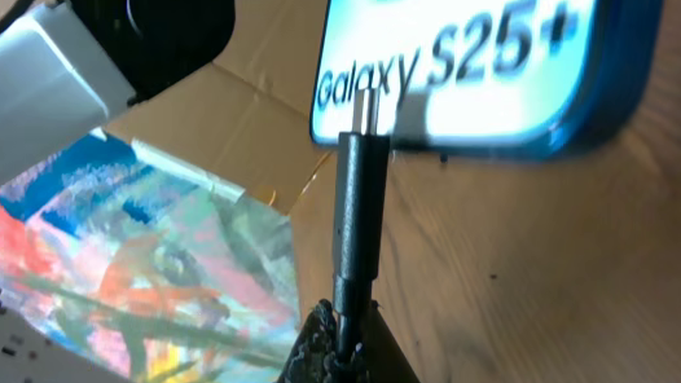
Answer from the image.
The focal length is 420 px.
What is the distance between the spot at pixel 39,282 and the spot at pixel 141,240, measured point to point? No need to be exact. The actual distance between the spot at pixel 39,282 and the spot at pixel 141,240 is close to 0.26 m.
What is the distance between the spot at pixel 30,267 and the spot at pixel 95,330, measured point to point? No need to be exact. The actual distance between the spot at pixel 30,267 and the spot at pixel 95,330 is close to 0.23 m.
What is the distance between the spot at pixel 357,186 and the spot at pixel 70,221, measured point to point? No need to be exact. The actual distance between the spot at pixel 357,186 and the spot at pixel 70,221 is close to 0.95 m.
What's the camera depth reading for the spot at pixel 357,186? No need to be exact. In this image, the depth of the spot at pixel 357,186 is roughly 0.07 m.
How much distance separates the camera from the spot at pixel 202,307? No need to be exact. From the look of it, the spot at pixel 202,307 is 1.02 m from the camera.
